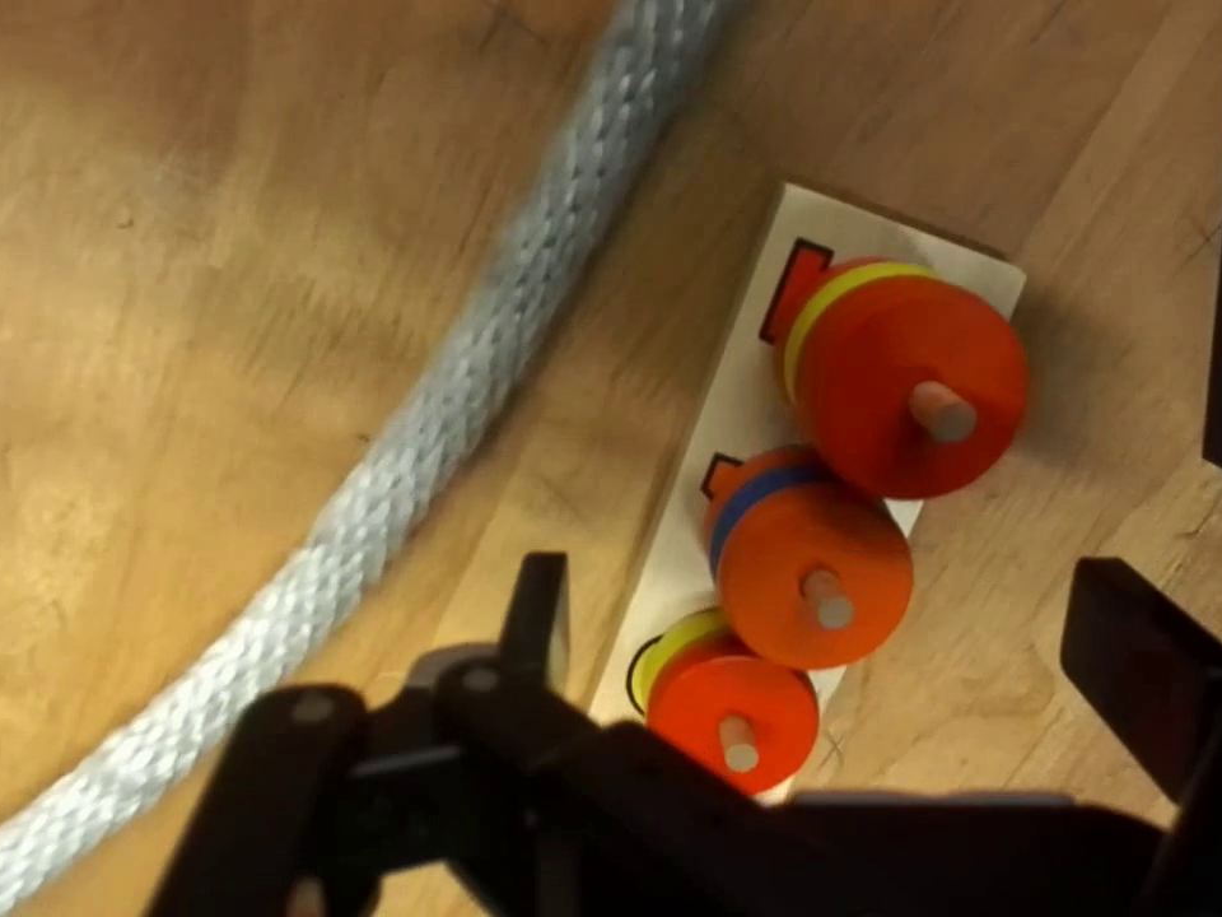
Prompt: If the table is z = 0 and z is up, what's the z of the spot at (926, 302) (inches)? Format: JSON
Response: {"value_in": 2}

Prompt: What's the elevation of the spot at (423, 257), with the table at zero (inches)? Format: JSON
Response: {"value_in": 0}

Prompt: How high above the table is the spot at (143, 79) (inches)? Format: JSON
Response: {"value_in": 0}

